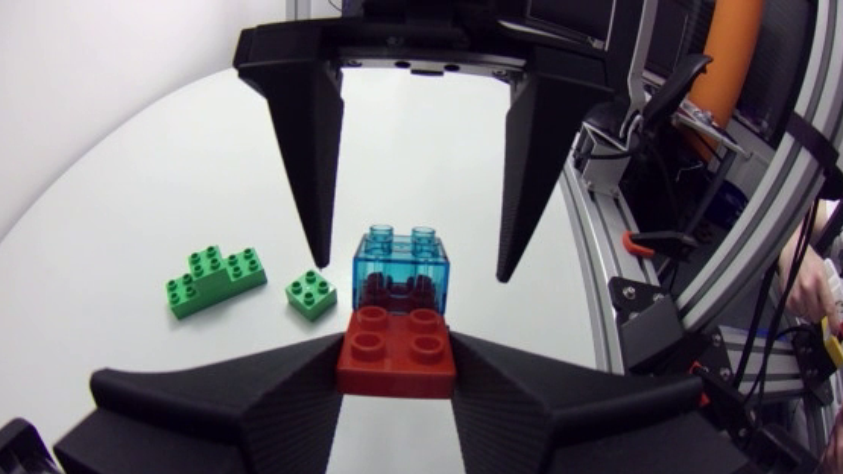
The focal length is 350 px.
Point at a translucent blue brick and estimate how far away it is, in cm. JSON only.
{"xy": [401, 265], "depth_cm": 11.2}
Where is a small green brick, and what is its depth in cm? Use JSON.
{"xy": [310, 290], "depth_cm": 27.9}
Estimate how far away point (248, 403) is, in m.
0.042
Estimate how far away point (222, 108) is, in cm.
58.1
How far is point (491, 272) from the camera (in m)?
0.334
